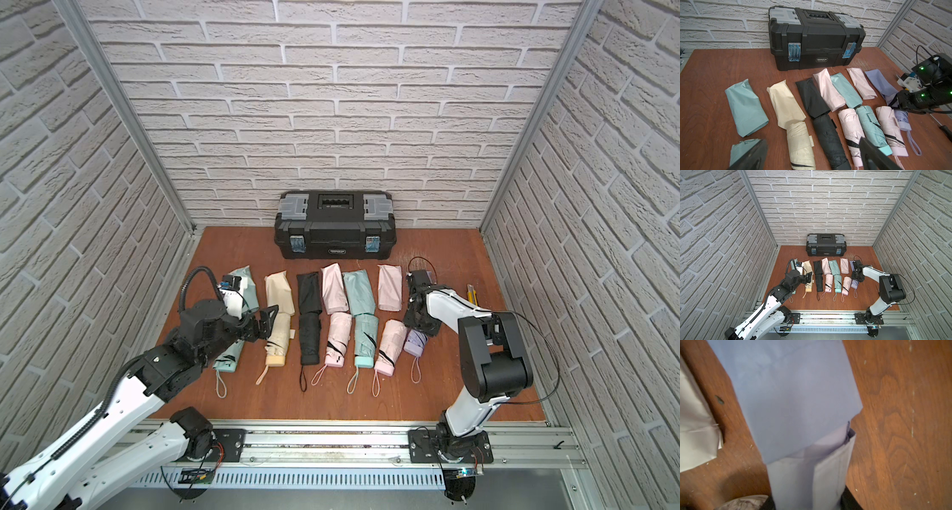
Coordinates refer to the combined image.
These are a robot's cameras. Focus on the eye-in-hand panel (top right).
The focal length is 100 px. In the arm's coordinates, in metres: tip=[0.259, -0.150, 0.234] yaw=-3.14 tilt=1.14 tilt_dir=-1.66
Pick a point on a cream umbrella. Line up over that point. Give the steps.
Cream umbrella: at (800, 145)
Spot straight below the gripper: (800, 156)
Gap right in the image ≈ 0.000 m
Gap up in the image ≈ 0.022 m
Image right, in the arm's axes = (cos(yaw), sin(yaw)) = (cos(-3.14), sin(-3.14)) = (-1.000, -0.002)
Image up, in the arm's axes = (-sin(yaw), cos(yaw)) = (0.002, -1.000)
Move = gap right × image right + gap up × image up = 0.000 × (-1.000, -0.002) + 0.022 × (0.002, -1.000) = (0.000, -0.022) m
New position = tip + move = (0.259, -0.150) + (0.000, -0.022) = (0.259, -0.172) m
Distance to move = √(0.000² + (-0.022)²) = 0.022 m
Lined up before the move (within 0.02 m)? 0.022 ≥ 0.02, so no
